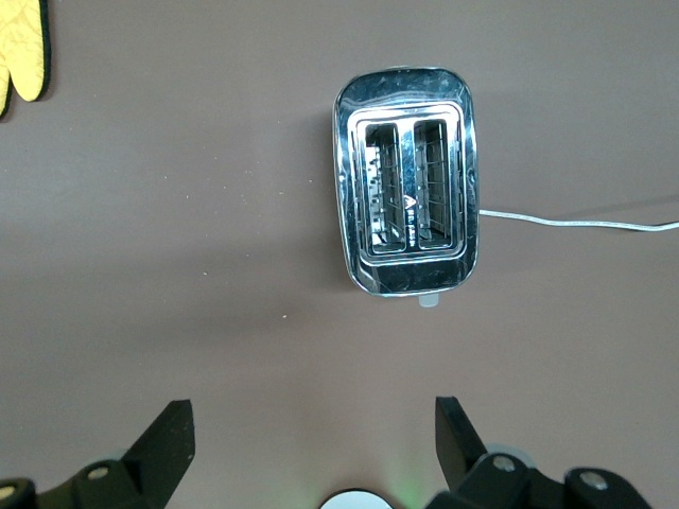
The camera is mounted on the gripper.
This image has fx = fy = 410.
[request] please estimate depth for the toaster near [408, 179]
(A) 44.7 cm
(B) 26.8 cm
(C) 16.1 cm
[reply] A
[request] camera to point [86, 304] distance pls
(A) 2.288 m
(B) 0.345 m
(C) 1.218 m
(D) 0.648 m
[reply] D
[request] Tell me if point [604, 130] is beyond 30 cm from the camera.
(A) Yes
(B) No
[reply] A
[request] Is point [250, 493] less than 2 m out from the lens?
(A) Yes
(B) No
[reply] A
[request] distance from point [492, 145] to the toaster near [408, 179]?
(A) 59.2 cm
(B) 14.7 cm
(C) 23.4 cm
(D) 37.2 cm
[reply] C
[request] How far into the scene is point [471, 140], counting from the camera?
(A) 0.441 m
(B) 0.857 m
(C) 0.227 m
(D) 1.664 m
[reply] A
